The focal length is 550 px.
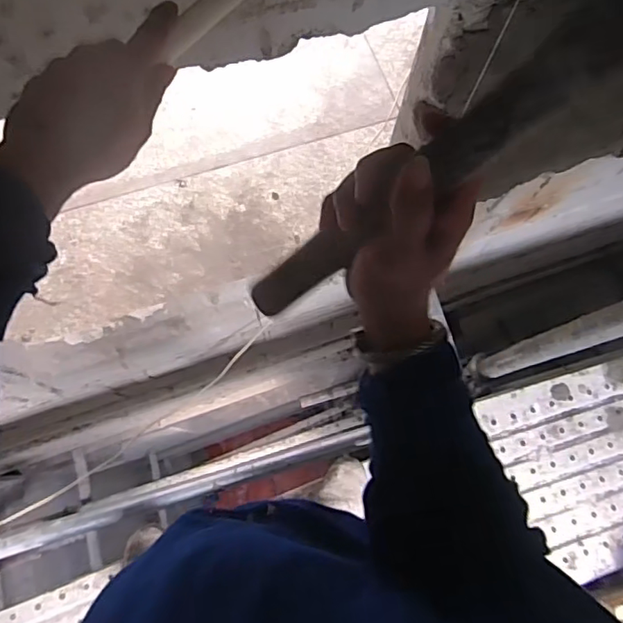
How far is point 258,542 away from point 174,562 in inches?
2.37

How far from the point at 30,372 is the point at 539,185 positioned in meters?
1.451

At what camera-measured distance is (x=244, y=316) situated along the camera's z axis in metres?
1.746

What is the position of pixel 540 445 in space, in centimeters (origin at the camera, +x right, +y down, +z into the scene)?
(51.1, 28.2, 127.0)

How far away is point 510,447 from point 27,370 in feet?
4.125

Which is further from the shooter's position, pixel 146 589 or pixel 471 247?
pixel 471 247

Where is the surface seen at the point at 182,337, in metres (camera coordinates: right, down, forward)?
(-0.381, 0.059, 1.672)

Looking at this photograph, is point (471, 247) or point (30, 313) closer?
point (471, 247)

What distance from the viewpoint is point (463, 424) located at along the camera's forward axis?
390 mm

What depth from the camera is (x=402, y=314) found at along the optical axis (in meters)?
0.327

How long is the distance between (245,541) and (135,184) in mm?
2584

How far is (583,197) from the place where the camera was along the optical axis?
65.19 inches

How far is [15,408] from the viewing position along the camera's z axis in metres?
1.695

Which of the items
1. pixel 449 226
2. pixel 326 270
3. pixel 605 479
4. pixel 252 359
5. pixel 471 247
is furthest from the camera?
pixel 252 359

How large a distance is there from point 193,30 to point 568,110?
26.3 centimetres

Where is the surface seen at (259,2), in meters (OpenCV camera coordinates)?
(-0.049, -0.298, 0.485)

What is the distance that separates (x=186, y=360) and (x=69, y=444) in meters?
1.124

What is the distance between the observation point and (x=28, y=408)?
1.737m

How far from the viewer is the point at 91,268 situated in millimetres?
2641

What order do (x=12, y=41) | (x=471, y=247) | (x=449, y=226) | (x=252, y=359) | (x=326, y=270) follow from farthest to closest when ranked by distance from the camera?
(x=252, y=359) > (x=471, y=247) > (x=12, y=41) > (x=326, y=270) > (x=449, y=226)

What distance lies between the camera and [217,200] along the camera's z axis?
9.061ft

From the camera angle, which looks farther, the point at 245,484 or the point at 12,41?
the point at 245,484

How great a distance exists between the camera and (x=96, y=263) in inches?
104.32
